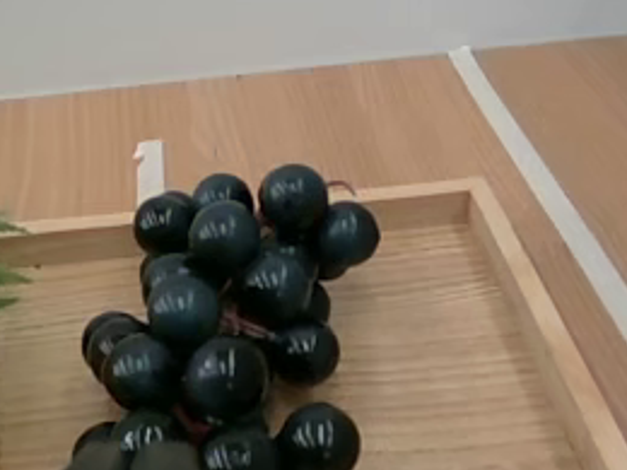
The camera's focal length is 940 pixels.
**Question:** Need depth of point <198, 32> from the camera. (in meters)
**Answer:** 0.471 m

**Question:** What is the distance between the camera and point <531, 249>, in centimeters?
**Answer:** 36.4 cm

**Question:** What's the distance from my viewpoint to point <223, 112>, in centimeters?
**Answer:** 45.8 cm

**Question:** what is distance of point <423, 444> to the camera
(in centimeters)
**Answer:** 27.8 cm

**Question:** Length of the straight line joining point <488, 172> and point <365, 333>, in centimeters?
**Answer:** 12.4 cm

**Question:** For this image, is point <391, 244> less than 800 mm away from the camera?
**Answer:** Yes

